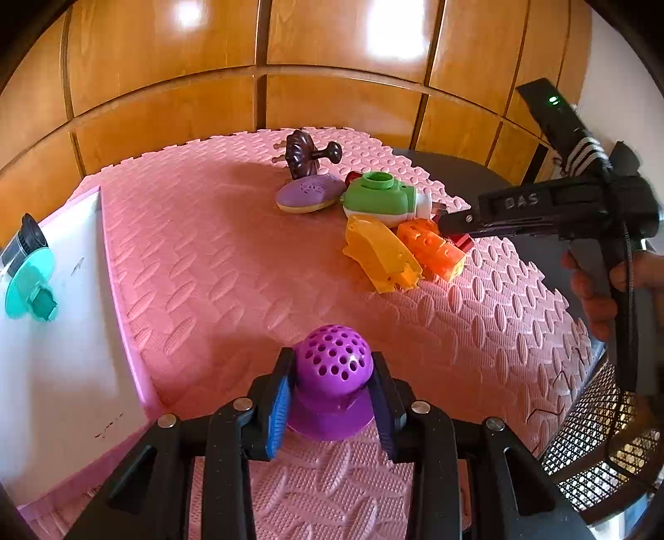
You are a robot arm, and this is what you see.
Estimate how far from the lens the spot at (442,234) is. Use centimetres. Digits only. 20.0
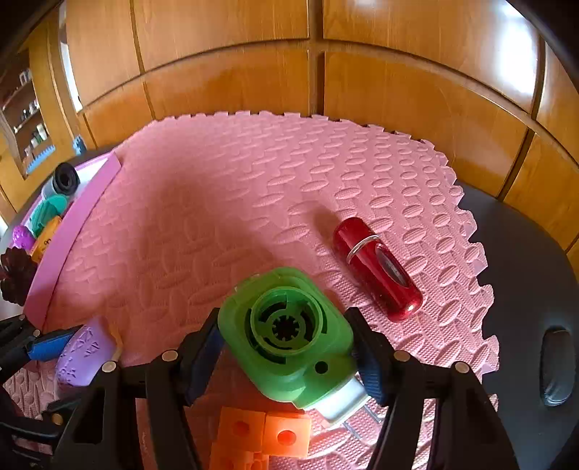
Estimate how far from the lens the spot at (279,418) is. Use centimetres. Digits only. 7.4
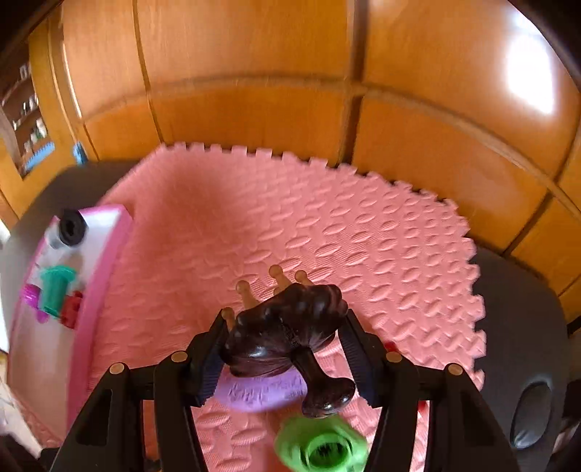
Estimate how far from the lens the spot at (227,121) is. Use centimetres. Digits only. 31.9
